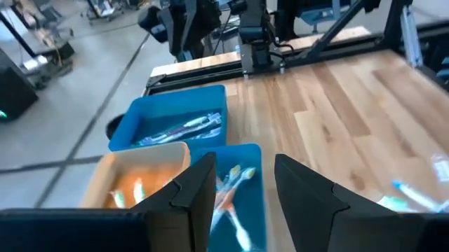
Can you tell me the distance from the gripper's fingers to the toothbrush at (248, 171)? Answer in a sentence. -> Measured from the fingertips, the toothbrush at (248, 171) is 0.312 m away.
